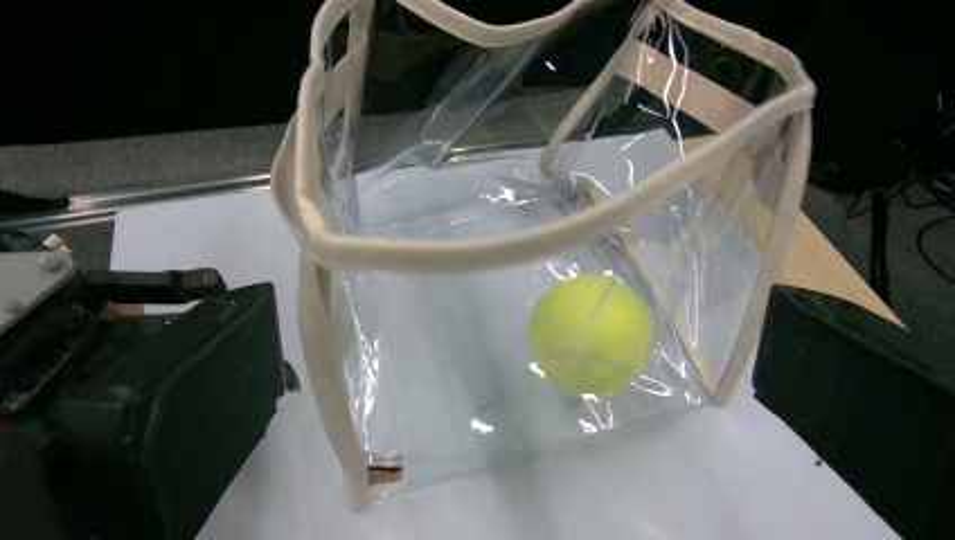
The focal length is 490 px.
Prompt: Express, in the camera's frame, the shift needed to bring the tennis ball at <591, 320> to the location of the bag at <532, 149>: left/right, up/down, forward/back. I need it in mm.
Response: 33 mm left, 142 mm up, 77 mm forward

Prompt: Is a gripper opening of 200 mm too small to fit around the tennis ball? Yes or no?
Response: No

